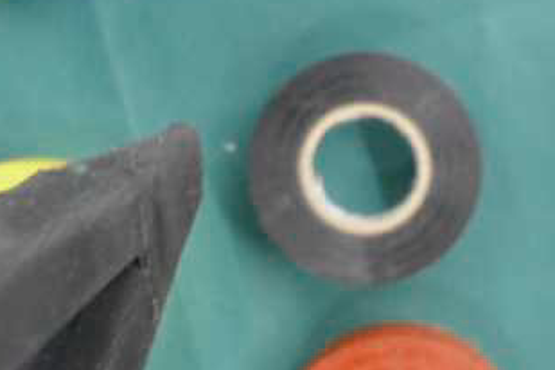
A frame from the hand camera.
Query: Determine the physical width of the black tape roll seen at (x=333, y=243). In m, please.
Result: 0.066
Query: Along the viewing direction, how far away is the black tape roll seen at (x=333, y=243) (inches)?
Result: 13.0
